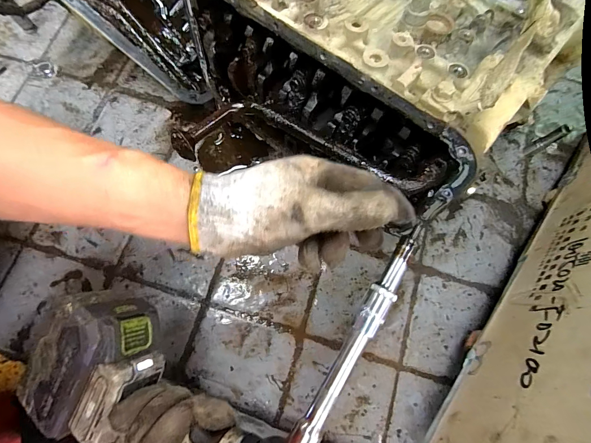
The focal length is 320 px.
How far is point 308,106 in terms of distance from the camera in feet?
1.247

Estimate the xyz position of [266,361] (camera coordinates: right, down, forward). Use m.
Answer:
(-0.042, 0.209, 0.472)

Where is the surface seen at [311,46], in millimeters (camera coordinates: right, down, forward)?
(15, -167, 301)

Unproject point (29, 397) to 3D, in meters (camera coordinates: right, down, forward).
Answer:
(-0.246, 0.162, 0.293)

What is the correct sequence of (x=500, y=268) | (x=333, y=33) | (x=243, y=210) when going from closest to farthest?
1. (x=243, y=210)
2. (x=333, y=33)
3. (x=500, y=268)

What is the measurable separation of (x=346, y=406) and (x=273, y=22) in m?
0.496

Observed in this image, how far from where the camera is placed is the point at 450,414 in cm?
38.0

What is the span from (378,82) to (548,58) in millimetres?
241

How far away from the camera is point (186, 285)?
19.70 inches

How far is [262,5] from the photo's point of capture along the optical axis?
30.9 centimetres

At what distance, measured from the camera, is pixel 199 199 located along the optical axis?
221 mm

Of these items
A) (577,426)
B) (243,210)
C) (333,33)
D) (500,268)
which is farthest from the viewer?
(500,268)

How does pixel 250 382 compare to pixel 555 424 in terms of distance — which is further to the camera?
pixel 250 382

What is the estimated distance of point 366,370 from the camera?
47.2 centimetres

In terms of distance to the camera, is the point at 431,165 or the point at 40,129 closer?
the point at 40,129

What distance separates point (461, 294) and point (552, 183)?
273 millimetres

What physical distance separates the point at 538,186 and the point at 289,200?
22.07 inches

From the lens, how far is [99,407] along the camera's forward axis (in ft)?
0.887

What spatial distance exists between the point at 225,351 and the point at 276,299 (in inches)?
4.14

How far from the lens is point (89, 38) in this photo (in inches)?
24.33

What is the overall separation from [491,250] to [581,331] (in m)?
0.246

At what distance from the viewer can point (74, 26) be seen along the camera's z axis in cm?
62.7

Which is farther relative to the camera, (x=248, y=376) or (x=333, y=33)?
(x=248, y=376)
